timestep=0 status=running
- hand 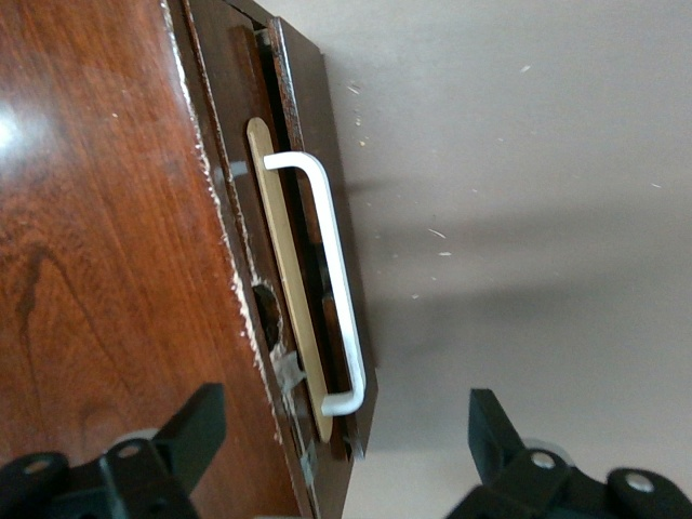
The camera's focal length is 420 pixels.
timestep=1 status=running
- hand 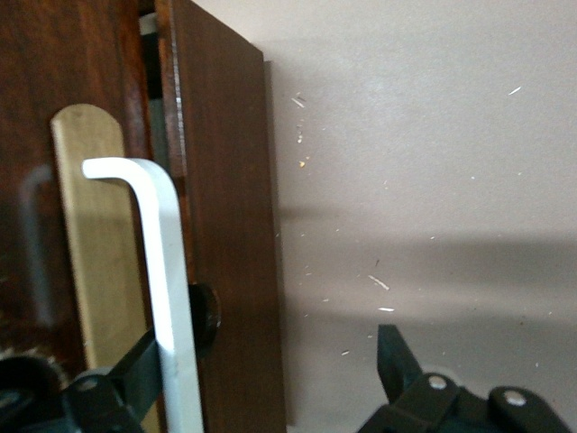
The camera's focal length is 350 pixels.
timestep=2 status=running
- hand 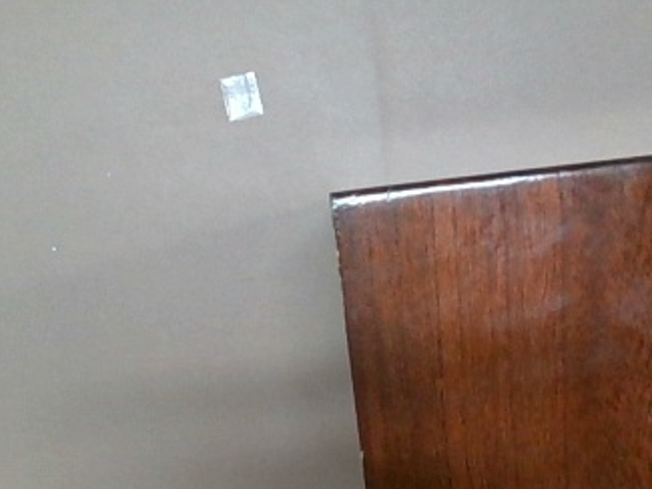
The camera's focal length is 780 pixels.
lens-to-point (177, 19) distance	21 inches
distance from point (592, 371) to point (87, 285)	14 inches
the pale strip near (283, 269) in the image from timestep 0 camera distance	9 inches
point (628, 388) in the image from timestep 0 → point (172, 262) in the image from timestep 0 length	16 inches
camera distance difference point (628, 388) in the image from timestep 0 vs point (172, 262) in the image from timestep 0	8 inches
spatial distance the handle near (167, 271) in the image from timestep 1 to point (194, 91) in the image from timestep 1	4 inches
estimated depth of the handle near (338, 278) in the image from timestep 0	9 inches
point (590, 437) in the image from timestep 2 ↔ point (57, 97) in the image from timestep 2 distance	16 inches
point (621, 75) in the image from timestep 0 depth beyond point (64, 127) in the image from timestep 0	5 inches
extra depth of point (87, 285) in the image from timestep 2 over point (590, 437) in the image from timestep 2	9 inches
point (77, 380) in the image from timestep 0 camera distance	9 inches
